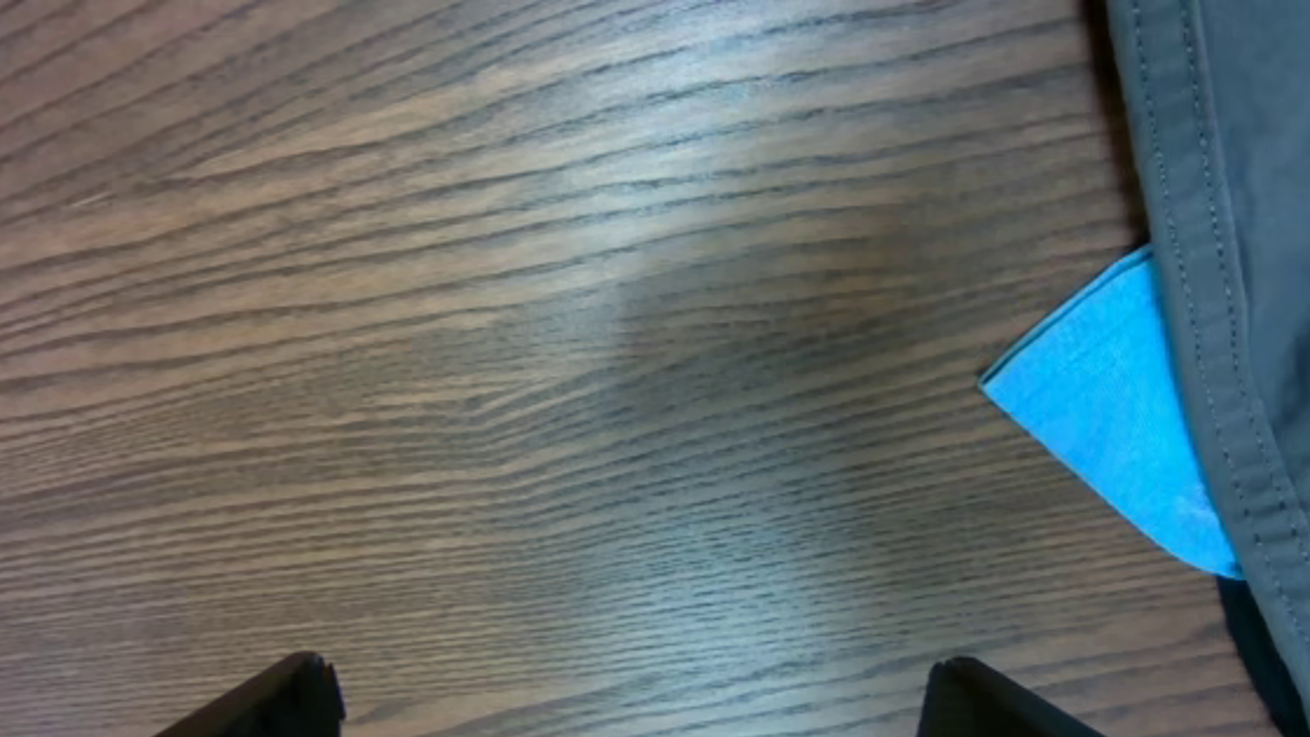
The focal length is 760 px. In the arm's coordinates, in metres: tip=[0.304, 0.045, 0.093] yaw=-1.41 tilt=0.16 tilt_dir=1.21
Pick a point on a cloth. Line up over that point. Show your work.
Cloth: at (1081, 382)
Where the gripper would land: (688, 419)
Error right in the image ≈ 0.089 m
Error up in the image ≈ 0.015 m
Image right, in the arm's axes = (cos(yaw), sin(yaw)) = (cos(-1.41), sin(-1.41)) = (0.160, -0.987)
Image up, in the arm's axes = (-sin(yaw), cos(yaw)) = (0.987, 0.160)
Move = error right * image right + error up * image up = 0.089 * (0.160, -0.987) + 0.015 * (0.987, 0.160) = (0.029, -0.085) m
Target = tip + move = (0.304, 0.045) + (0.029, -0.085) = (0.333, -0.040) m
Distance to move = sqrt(0.029^2 + (-0.085)^2) = 0.090 m
Already lined up (within 0.02 m)? 0.090 >= 0.02, so no
